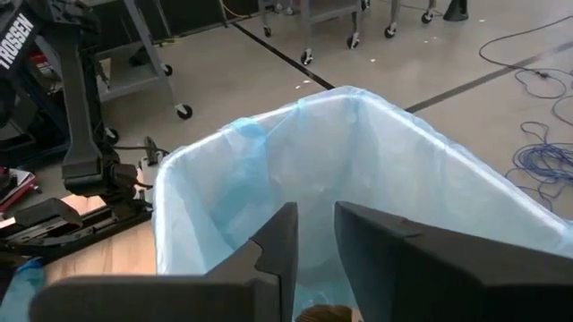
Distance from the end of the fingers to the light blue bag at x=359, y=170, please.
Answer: 16.0 centimeters
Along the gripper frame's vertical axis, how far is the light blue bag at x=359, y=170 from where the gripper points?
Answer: down 4.2 centimeters
